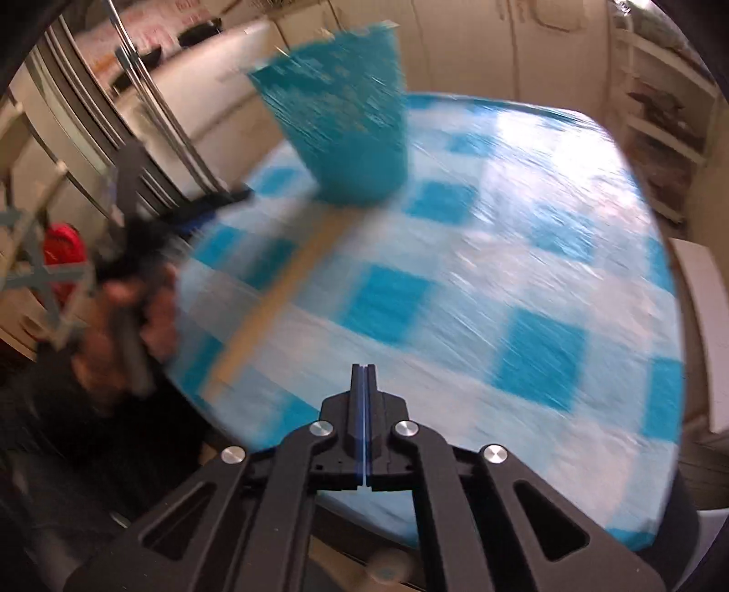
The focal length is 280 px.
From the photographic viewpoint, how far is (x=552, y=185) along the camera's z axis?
19.3 cm

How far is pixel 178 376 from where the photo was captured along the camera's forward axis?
196 mm

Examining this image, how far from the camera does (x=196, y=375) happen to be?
0.628ft

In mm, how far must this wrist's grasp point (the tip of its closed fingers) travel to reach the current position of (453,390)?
48

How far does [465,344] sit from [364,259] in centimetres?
9.8

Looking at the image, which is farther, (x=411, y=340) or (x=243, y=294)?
(x=243, y=294)

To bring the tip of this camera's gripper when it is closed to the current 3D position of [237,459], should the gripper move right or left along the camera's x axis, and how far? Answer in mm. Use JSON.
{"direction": "left", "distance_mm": 35}

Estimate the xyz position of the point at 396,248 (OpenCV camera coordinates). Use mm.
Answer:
(24, -42, 204)

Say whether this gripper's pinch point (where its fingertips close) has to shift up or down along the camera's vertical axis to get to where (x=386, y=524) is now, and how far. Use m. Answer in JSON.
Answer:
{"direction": "down", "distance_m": 0.077}

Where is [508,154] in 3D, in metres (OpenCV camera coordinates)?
(0.147, -0.154, 0.228)

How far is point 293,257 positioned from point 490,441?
19.9 cm

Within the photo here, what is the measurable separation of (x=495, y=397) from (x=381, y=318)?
84mm

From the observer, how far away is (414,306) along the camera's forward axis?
0.573 ft

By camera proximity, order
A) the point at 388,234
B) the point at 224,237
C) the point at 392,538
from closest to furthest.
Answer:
the point at 392,538 → the point at 388,234 → the point at 224,237

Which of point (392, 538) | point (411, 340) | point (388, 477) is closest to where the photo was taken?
point (388, 477)

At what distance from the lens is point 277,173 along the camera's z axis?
320 millimetres

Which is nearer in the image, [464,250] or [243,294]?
[464,250]

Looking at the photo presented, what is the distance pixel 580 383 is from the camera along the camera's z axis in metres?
0.116

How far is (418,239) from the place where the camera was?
203mm

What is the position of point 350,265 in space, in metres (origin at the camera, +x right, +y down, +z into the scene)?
(-0.010, -0.030, 0.207)

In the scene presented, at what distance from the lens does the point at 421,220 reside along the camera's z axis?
0.212 metres

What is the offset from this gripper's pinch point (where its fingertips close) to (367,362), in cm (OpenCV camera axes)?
(0.1, -0.3, 3.3)

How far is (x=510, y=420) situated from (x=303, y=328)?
14.0 centimetres

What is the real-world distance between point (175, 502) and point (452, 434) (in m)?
0.125

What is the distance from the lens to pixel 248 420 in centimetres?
16.0

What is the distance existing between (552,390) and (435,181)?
19.8cm
